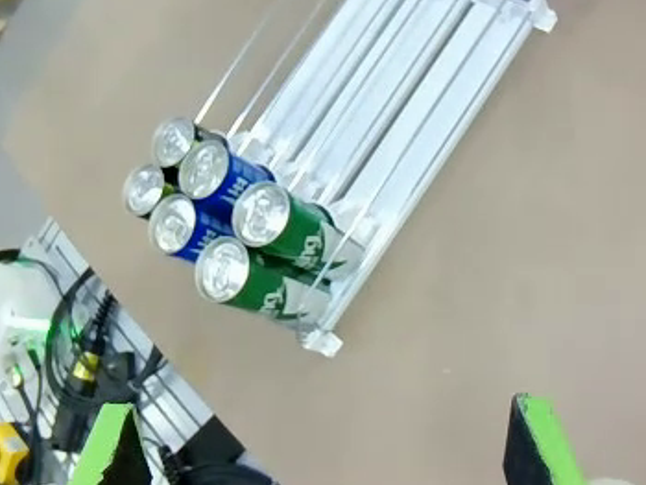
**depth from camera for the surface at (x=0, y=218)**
It's 2.515 meters away.

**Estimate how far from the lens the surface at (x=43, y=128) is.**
0.944 meters, roughly.

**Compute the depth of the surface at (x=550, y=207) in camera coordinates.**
Roughly 0.539 meters.

